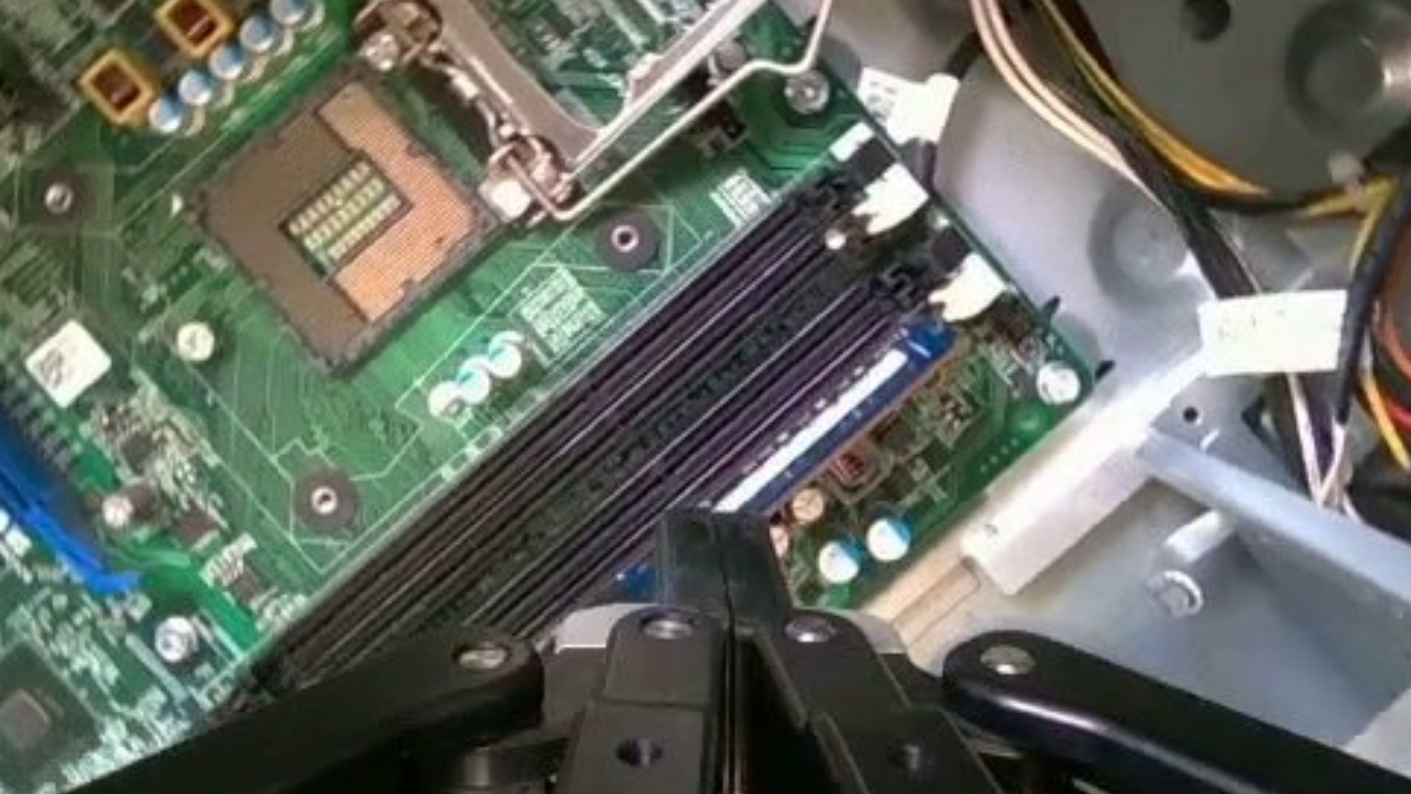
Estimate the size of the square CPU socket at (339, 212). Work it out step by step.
True span ≈ 4.2 cm
Edge pixels: (268, 132), (418, 301)
Span in the image = √((418 - 268)² + (301 - 132)²) = 226 px
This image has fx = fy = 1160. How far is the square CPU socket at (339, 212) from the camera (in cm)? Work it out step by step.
Distance from the camera = focal length · true span / span in the image = 1160 · 4.2 / 226 = 21.6 cm
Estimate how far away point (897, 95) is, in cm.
22.3
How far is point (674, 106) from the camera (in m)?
0.212
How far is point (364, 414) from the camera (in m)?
0.218
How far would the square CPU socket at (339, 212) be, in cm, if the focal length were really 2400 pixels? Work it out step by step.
Distance from the camera = focal length · true span / span in the image = 2400 · 4.2 / 226 = 44.6 cm
